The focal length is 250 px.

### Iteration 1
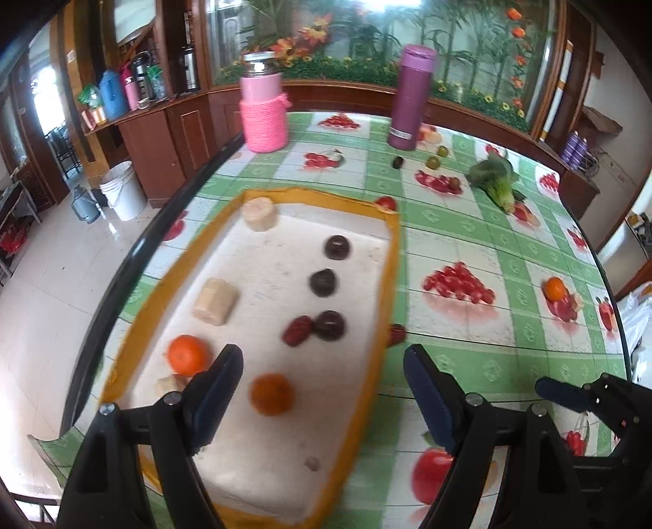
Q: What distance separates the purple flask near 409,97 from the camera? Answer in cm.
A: 33.6 centimetres

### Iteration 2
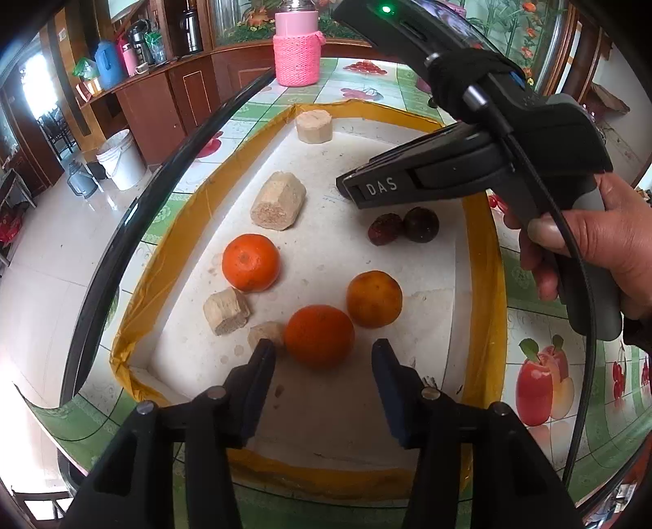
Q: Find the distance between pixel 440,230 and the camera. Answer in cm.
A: 18.2 centimetres
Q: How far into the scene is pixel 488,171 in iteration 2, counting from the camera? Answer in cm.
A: 6.1 centimetres
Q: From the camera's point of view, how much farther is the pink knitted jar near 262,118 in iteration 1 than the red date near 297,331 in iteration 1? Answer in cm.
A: 14.0 centimetres
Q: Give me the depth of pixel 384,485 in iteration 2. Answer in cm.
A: 7.4 centimetres
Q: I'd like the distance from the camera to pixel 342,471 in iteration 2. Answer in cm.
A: 8.7 centimetres
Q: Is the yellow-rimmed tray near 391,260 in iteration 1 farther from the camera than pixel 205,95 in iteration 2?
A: No
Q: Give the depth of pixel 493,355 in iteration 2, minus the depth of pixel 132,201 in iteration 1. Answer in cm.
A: -122.8 centimetres
